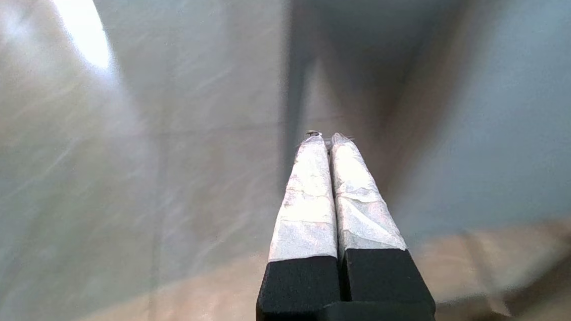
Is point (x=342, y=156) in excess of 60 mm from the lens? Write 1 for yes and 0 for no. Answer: 1
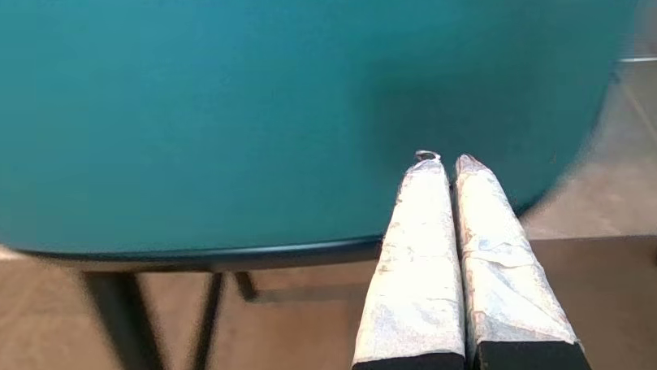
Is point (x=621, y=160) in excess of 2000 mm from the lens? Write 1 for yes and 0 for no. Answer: 0
